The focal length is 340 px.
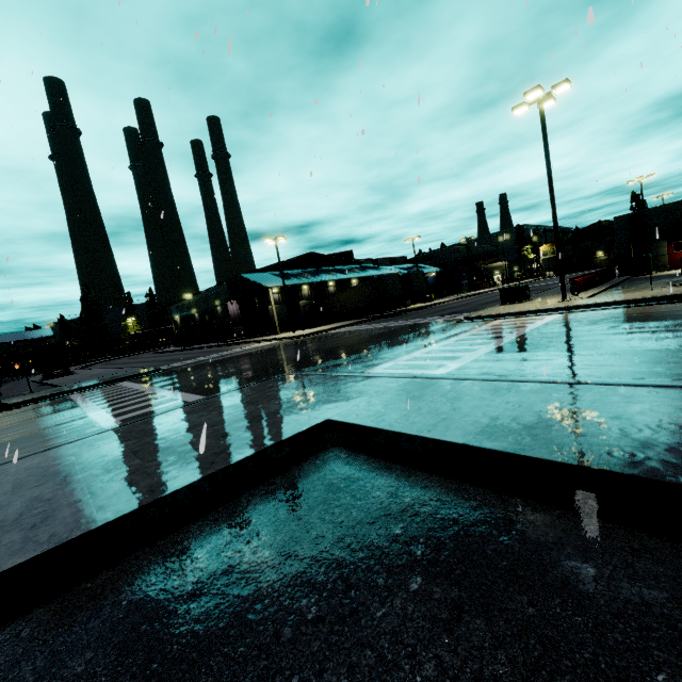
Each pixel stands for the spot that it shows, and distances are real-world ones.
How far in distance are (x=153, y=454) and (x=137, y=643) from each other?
337cm

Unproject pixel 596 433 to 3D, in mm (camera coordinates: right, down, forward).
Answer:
(2735, 988, 3654)

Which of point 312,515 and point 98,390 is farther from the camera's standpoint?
point 98,390

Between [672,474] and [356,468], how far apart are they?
332 cm

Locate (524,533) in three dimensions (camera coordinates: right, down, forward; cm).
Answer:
(165, 173, 306)

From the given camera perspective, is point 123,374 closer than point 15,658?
No

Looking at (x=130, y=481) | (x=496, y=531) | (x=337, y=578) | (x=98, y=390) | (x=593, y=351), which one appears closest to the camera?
(x=337, y=578)

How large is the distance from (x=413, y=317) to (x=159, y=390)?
71.6ft

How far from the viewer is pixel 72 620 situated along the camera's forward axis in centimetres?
303

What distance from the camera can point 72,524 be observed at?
3795mm

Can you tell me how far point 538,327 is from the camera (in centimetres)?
1259

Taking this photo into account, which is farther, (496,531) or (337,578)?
(496,531)

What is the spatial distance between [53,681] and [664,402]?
6.42 meters

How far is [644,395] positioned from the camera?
4.36 metres

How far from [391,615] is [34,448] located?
10293 millimetres

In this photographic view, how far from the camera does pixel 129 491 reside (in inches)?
172

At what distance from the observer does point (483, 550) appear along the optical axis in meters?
2.96

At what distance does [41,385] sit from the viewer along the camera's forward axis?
3603 centimetres

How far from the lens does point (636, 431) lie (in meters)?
3.54

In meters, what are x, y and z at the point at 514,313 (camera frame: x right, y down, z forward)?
(8.55, -1.34, 16.84)

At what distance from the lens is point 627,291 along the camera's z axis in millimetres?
17953

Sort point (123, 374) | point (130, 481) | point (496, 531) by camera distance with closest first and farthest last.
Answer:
point (496, 531) < point (130, 481) < point (123, 374)

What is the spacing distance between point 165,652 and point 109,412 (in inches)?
442
